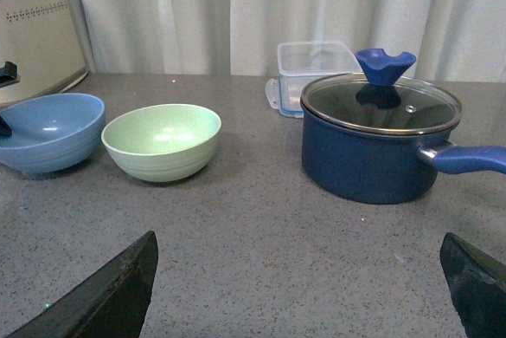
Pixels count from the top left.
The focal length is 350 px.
forward distance from the jaw tips along the gripper's pointing direction to the green bowl near (161, 142) (meters)	0.324
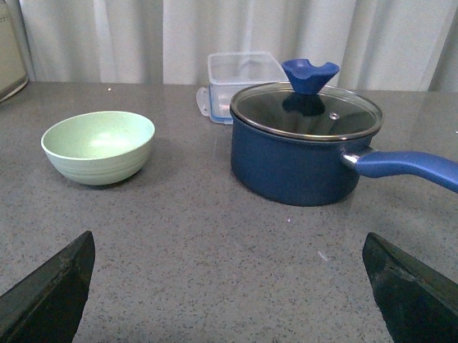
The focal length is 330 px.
forward distance from the jaw tips along the gripper's pointing direction to the green bowl near (101, 147) (meters)	0.325
